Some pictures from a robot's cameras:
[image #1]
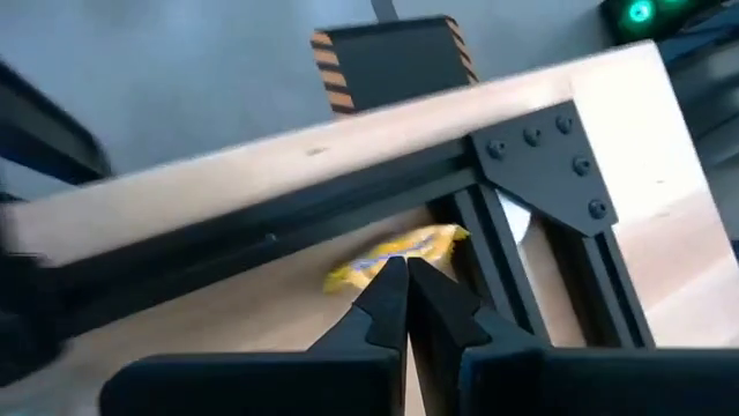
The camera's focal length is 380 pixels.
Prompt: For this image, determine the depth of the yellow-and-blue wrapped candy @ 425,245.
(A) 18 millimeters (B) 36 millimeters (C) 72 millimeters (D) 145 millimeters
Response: (D) 145 millimeters

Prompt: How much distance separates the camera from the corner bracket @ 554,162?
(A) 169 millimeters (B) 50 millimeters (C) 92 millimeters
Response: (A) 169 millimeters

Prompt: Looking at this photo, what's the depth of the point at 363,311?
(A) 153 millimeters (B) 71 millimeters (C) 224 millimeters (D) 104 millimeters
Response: (B) 71 millimeters

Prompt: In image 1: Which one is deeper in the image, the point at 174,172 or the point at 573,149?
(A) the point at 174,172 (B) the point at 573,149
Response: (B) the point at 573,149

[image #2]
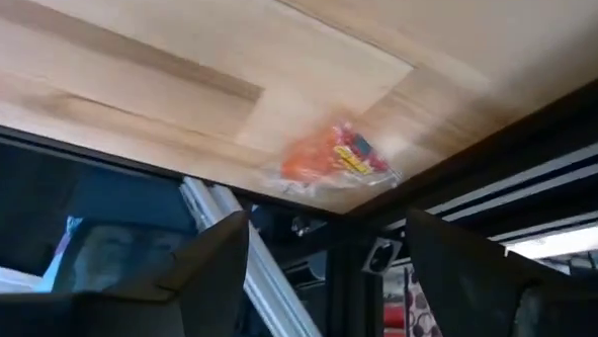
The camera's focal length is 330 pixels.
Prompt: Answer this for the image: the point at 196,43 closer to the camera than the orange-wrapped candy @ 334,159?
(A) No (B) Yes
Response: (B) Yes

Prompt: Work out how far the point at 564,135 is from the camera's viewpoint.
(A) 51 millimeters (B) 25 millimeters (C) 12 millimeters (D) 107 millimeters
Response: (D) 107 millimeters

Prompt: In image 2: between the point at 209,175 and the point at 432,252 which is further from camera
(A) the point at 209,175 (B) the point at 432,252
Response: (A) the point at 209,175

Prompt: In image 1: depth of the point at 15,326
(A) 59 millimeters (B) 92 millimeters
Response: (B) 92 millimeters

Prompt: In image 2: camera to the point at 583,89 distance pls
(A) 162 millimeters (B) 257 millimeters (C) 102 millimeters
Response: (C) 102 millimeters

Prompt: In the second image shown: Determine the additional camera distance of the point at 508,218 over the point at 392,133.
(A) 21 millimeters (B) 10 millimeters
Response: (A) 21 millimeters

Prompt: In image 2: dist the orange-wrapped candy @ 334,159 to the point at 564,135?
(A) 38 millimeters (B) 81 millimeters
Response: (B) 81 millimeters

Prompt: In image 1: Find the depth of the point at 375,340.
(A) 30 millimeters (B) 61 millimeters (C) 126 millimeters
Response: (B) 61 millimeters

